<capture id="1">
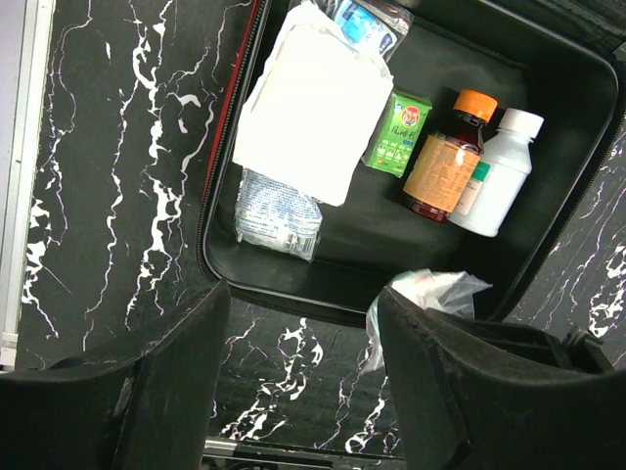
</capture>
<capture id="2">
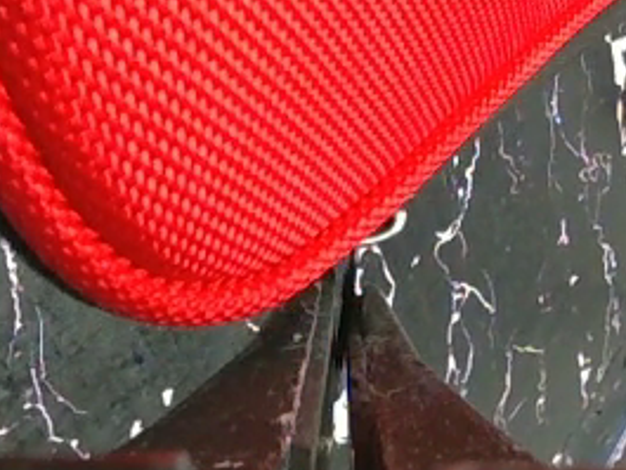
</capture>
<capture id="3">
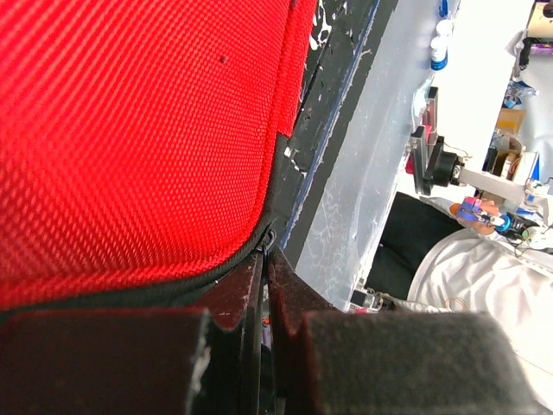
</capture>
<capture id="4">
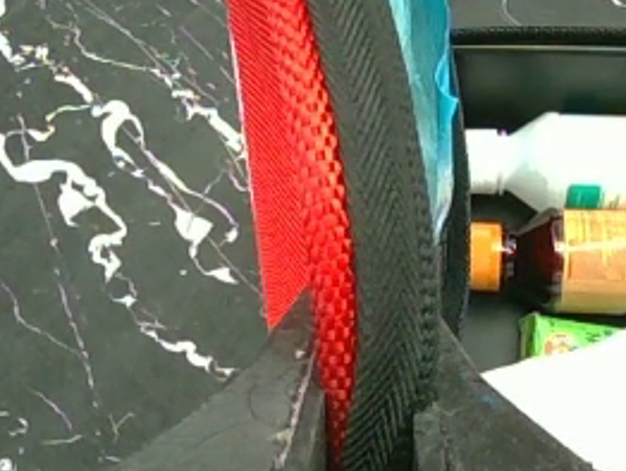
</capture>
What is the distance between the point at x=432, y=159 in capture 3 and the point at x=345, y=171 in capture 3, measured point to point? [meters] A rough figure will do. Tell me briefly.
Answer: ~0.69 m
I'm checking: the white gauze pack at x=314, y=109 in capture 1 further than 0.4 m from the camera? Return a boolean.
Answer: false
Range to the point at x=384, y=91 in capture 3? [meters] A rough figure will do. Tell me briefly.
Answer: Approximately 0.54 m.
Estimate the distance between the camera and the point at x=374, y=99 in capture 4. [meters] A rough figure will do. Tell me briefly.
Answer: Approximately 0.10 m.
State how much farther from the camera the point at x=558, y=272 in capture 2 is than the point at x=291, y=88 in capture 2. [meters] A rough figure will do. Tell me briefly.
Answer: 0.32 m, approximately.
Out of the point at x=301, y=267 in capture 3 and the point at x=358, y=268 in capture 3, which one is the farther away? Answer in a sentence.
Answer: The point at x=358, y=268 in capture 3 sits farther back.
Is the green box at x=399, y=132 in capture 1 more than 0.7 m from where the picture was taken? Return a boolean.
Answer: false
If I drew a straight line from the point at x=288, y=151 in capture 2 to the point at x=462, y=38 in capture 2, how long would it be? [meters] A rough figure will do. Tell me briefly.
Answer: About 0.04 m apart.
